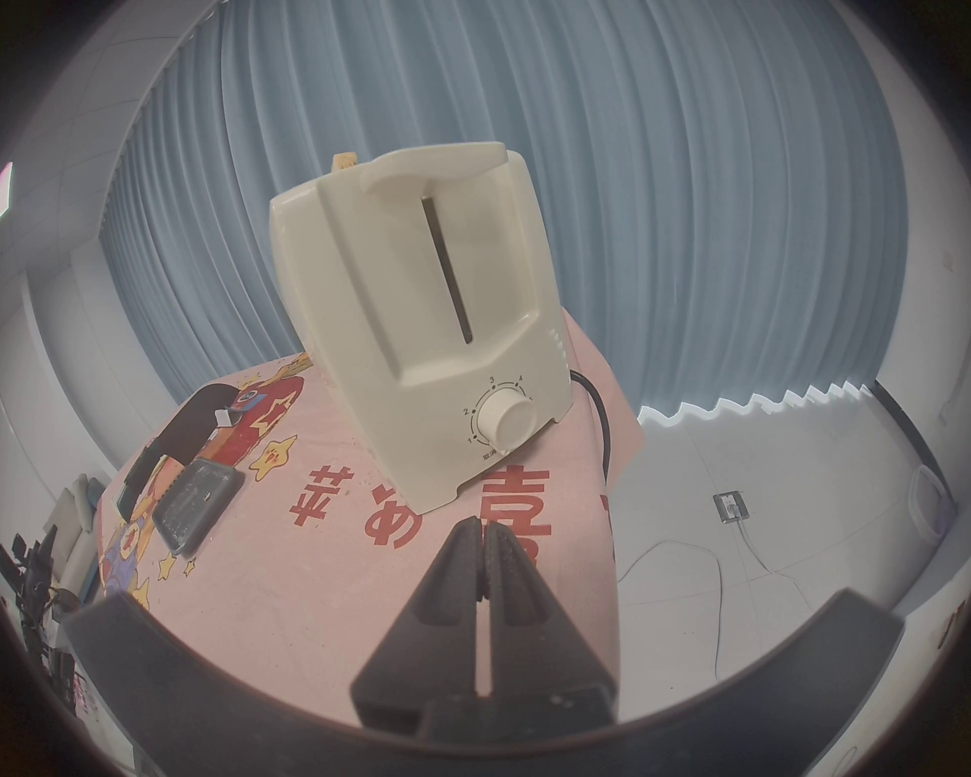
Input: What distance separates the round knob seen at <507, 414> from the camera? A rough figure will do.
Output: 12 cm
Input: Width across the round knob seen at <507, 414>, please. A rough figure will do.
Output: 3 cm
